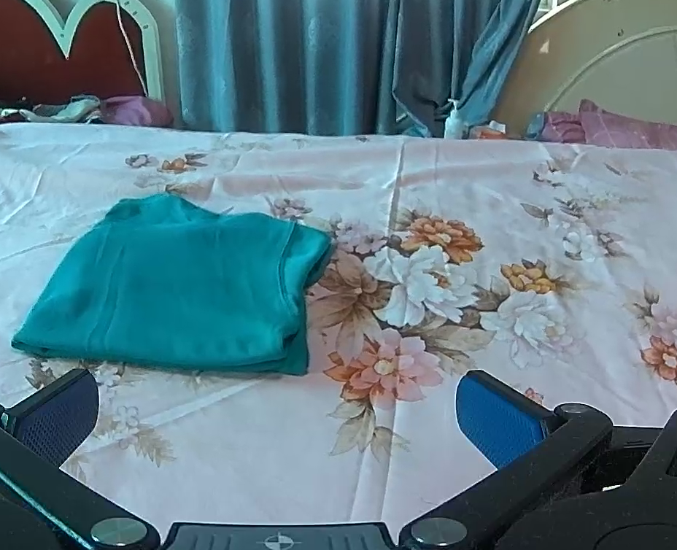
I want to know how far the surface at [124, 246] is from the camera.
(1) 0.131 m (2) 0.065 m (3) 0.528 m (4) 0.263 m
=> 3
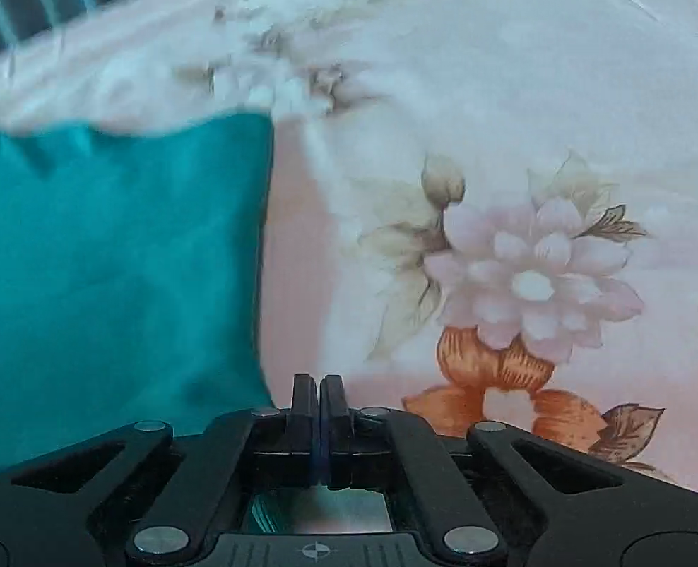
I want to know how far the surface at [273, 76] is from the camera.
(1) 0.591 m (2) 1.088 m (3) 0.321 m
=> 3
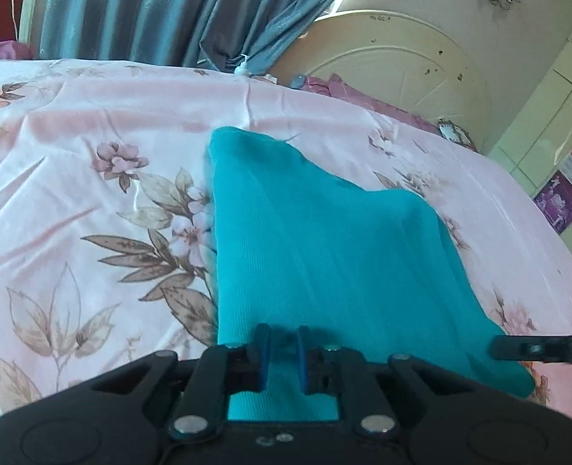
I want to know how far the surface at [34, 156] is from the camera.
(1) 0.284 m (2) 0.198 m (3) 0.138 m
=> 2
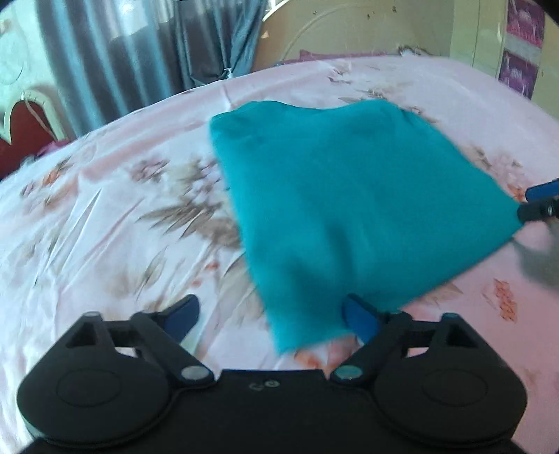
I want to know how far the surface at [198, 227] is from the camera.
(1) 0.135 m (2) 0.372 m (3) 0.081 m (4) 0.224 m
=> 4
